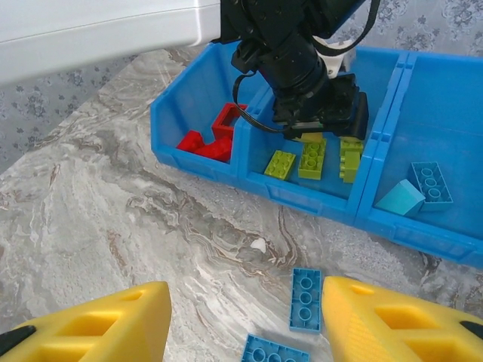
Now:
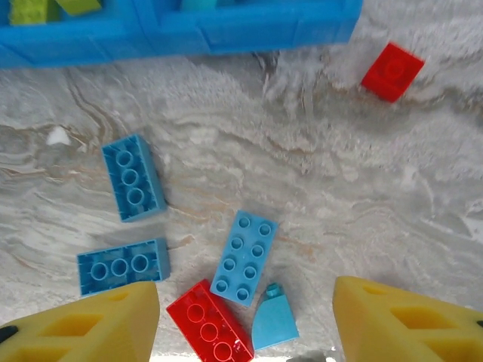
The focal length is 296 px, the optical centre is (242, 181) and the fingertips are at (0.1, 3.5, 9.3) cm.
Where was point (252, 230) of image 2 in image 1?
out of view
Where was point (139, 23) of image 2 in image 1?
[357, 208]
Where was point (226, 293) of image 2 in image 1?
out of view
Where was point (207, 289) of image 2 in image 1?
out of view
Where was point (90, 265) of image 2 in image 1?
[254, 347]
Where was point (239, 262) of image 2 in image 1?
out of view
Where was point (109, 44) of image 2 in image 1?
[329, 209]
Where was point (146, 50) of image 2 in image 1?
[347, 221]
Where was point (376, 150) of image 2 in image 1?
out of view
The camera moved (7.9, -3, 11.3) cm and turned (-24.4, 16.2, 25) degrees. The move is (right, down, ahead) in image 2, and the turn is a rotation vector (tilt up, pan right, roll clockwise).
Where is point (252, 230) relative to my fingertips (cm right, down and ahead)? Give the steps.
Match in image 1: out of view, so can't triangulate
Depth ≈ 21.8 cm
Right of the camera = (x - centre x) · depth / focal length = (252 - 242) · 21.8 / 296 = 0.7 cm
Down from the camera = (y - centre y) · depth / focal length = (230 - 181) · 21.8 / 296 = 3.6 cm
From the fingertips = (right, down, depth) - fingertips = (0.7, 3.6, 21.8) - (0.1, 3.5, 9.3) = (0.6, 0.1, 12.5) cm
Is that point where the fingertips would close? no
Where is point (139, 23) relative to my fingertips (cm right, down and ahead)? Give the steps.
Match in image 1: (357, 208)
Lens distortion: small
Corrected for the turn = (357, 208) rotated by (24.4, -16.2, -25) degrees = (247, 49)
Disparity in x = 247 - 139 = 108 px
Pixels from centre = 247 - 242 = 5 px
Depth = (focal length · move right - pixels from centre · move ahead) / disparity = (296 · 7.9 - 5 · 11.3) / 108 = (2338.4 - 56.5) / 108 = 2281.9 / 108 = 21.1 cm
Right of the camera ≈ -7.5 cm
Down from the camera ≈ -11.4 cm
From the fingertips = (right, down, depth) - fingertips = (-7.5, -11.4, 21.1) - (0.1, 3.5, 9.3) = (-7.6, -14.9, 11.8) cm
Is that point where the fingertips would close? no
